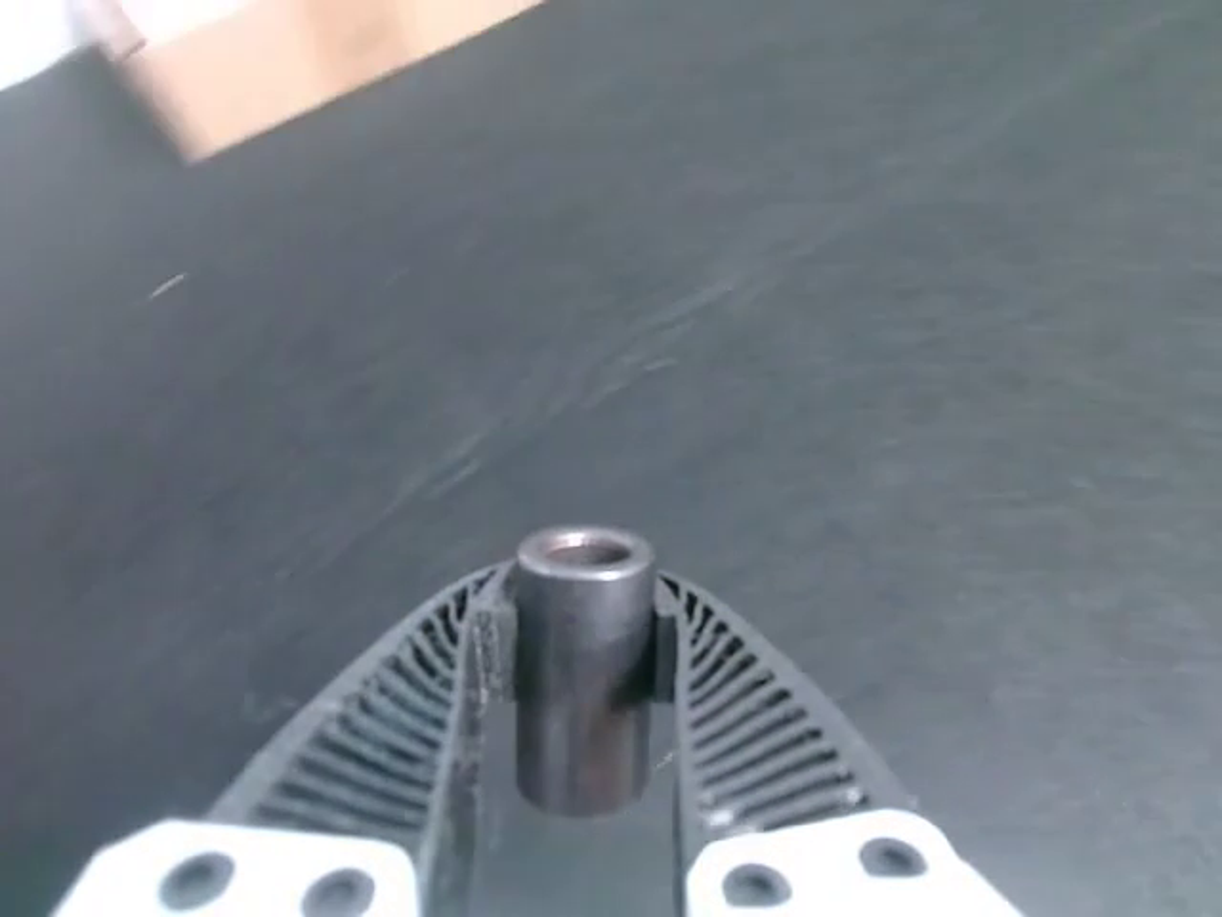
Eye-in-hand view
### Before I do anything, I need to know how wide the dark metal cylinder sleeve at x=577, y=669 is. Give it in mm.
Around 20 mm across.

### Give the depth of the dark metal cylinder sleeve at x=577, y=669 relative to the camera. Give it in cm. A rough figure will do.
About 12 cm from the camera.

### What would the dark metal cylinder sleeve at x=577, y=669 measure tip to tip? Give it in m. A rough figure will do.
0.04 m end to end.

